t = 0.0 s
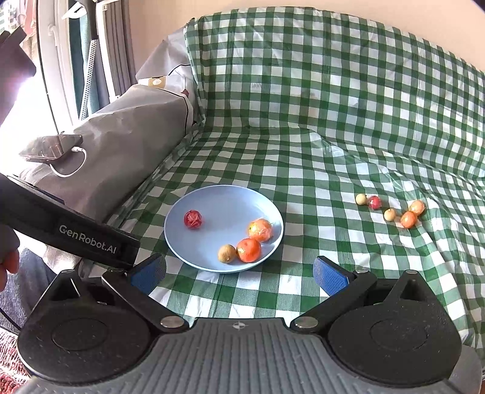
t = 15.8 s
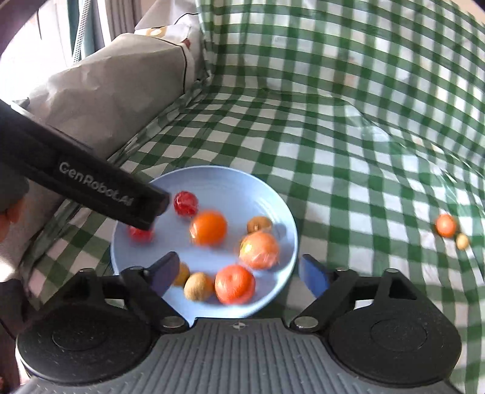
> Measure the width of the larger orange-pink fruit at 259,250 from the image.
3.9 cm
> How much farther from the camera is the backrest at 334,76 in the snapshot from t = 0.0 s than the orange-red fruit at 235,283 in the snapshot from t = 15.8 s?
36.7 cm
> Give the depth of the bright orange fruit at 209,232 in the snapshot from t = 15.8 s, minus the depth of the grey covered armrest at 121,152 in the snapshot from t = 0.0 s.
-16.8 cm
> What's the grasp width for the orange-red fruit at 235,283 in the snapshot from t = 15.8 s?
3.7 cm
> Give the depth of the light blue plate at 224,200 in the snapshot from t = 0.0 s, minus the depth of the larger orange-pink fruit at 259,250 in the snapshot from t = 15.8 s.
22.7 cm
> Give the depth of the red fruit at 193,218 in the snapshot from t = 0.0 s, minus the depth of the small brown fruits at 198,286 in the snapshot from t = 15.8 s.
18.4 cm
